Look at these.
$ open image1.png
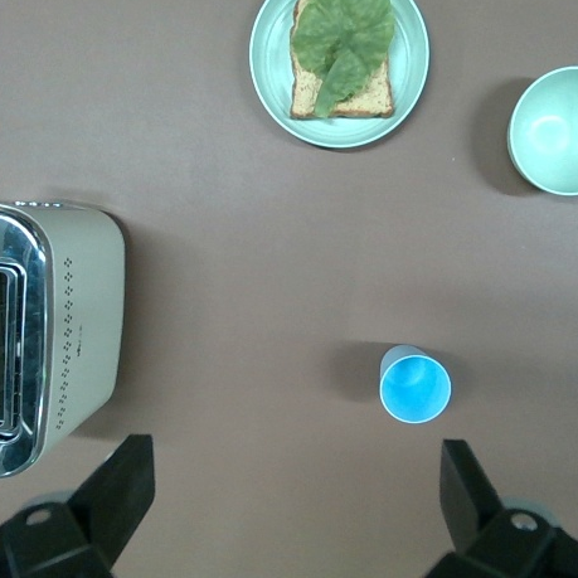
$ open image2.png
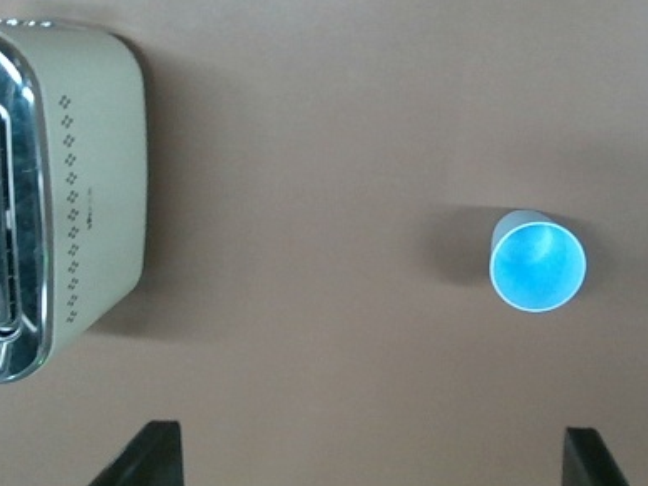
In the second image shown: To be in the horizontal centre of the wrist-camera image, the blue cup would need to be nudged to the left.
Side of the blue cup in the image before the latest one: right.
